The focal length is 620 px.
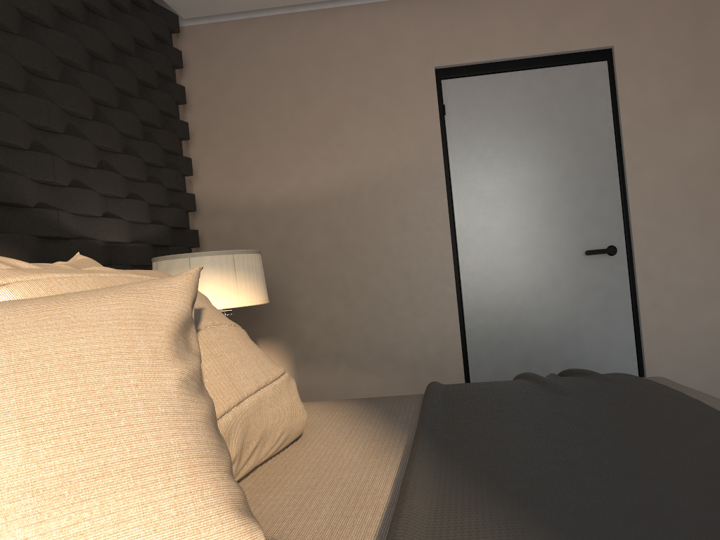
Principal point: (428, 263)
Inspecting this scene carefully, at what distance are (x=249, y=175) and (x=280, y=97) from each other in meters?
0.48

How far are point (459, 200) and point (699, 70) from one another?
58.7 inches

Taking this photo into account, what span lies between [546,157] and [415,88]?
32.9 inches

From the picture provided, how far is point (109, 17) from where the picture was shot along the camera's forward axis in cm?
275

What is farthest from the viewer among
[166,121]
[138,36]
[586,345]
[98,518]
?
[586,345]

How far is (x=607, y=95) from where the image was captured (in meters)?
3.48

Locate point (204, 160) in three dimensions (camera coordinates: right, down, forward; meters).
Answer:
(-1.30, -0.60, 3.59)

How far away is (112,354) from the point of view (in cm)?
70

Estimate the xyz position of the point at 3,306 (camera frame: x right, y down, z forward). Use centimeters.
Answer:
(-49, 5, 71)

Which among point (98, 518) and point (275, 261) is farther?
point (275, 261)

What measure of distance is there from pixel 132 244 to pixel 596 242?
2376 mm

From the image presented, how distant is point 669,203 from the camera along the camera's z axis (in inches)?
134

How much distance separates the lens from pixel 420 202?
350 cm

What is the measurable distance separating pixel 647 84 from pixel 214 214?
2555mm

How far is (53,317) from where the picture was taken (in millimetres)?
713

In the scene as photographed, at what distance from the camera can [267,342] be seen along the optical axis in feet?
11.7

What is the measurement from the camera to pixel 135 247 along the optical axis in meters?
2.76

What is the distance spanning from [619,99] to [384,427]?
269 cm

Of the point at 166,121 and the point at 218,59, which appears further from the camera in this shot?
the point at 218,59

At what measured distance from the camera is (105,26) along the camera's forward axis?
2.72 metres

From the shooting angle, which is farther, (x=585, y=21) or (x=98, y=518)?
(x=585, y=21)

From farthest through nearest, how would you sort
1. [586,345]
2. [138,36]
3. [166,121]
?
[586,345] → [166,121] → [138,36]

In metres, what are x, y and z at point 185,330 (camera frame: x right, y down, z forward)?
(-0.33, 0.09, 0.84)
